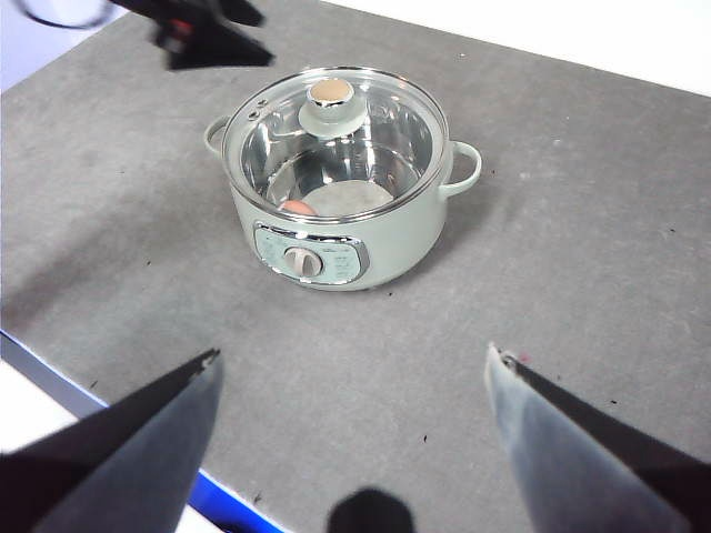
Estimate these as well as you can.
When packing a bag, which of the knob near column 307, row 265 or the pot near column 337, row 156 is the bulkier item to fit in?

the pot

Which one is the better candidate to cover up the other by being placed over it, the knob or the pot near column 337, row 156?

the pot

